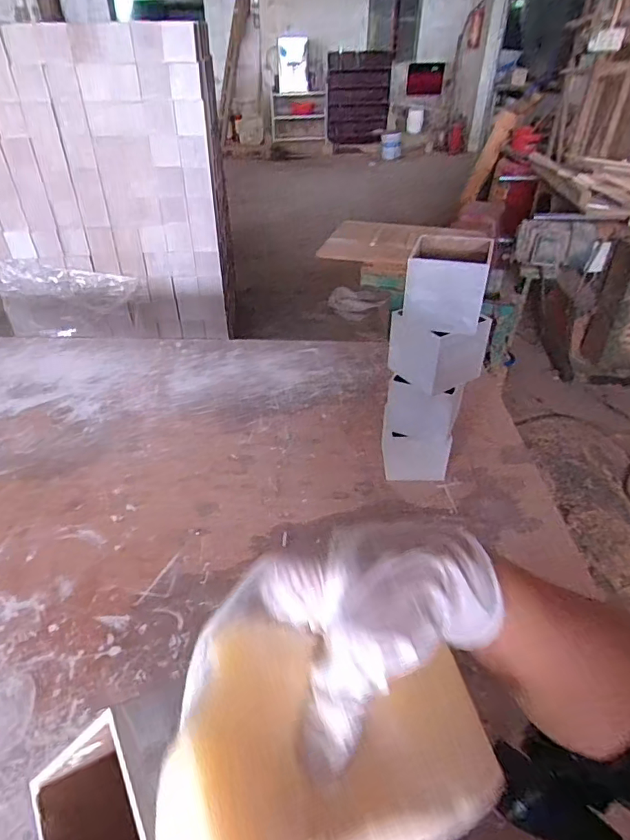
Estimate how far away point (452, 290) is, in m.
0.697
